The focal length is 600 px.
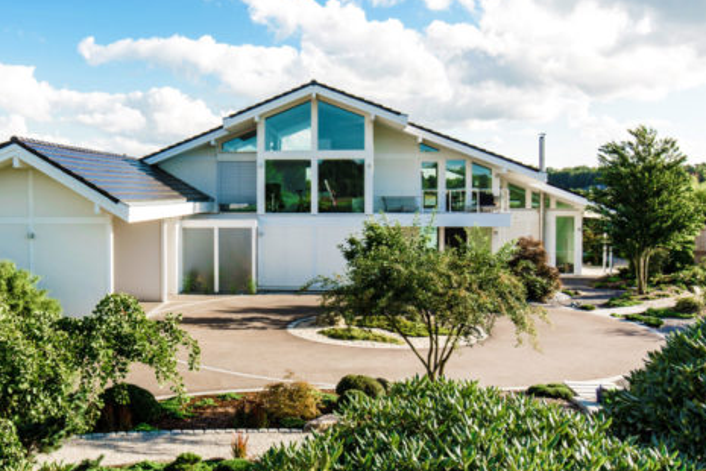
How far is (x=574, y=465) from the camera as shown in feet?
13.6

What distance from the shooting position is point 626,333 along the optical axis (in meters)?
19.0

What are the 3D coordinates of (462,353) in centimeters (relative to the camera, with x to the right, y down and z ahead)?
(266, 290, 1586)

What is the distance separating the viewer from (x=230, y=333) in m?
17.0

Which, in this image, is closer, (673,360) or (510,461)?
(510,461)

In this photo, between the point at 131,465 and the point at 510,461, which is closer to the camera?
the point at 510,461

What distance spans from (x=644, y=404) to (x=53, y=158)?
53.3 feet

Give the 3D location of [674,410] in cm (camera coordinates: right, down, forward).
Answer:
(255, 138, 534)

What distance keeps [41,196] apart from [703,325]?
1674cm

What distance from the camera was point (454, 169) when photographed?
26986mm

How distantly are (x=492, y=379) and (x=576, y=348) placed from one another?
14.2ft

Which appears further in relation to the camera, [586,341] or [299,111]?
[299,111]

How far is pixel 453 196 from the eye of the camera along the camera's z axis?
26573mm

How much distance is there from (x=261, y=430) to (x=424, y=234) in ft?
17.1

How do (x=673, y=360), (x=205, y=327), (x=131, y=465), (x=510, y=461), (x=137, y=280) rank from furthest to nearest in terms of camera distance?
(x=137, y=280)
(x=205, y=327)
(x=131, y=465)
(x=673, y=360)
(x=510, y=461)

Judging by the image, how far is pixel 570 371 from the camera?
47.6 ft

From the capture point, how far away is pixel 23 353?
5522 millimetres

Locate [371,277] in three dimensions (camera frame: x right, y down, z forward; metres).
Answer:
(0.29, 0.74, 11.19)

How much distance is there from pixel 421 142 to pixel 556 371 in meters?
13.8

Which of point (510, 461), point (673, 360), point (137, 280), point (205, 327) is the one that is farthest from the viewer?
point (137, 280)

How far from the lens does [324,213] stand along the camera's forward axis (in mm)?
24585

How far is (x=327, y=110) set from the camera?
2411cm

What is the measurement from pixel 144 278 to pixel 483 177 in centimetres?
1523
